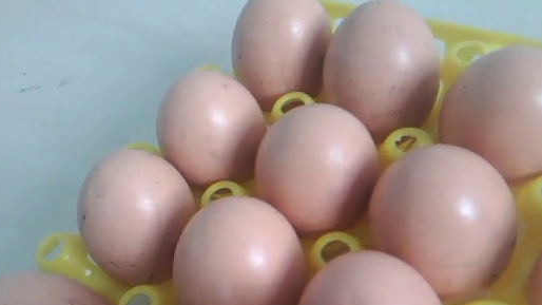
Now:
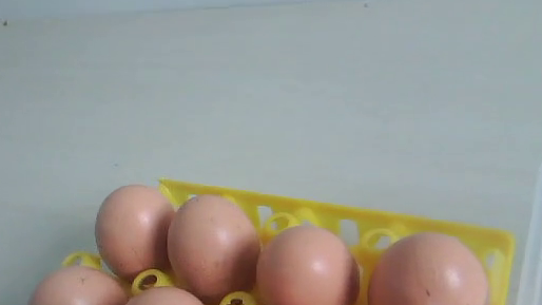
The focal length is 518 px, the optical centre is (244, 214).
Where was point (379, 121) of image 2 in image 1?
out of view
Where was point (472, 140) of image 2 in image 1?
out of view
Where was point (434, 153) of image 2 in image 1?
out of view
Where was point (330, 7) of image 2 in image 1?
out of view
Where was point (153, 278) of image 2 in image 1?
[299, 102]
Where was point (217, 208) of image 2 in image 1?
[403, 16]
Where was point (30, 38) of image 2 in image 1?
out of view
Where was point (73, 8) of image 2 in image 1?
out of view
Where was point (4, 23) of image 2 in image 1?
out of view
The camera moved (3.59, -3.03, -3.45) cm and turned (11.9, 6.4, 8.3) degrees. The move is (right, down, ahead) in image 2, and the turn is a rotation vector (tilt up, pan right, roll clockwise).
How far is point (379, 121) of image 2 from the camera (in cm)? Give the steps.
In image 1: out of view, so can't triangulate
Estimated depth ≈ 32.8 cm
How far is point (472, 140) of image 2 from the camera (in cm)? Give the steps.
In image 1: out of view, so can't triangulate
Estimated depth ≈ 29.9 cm
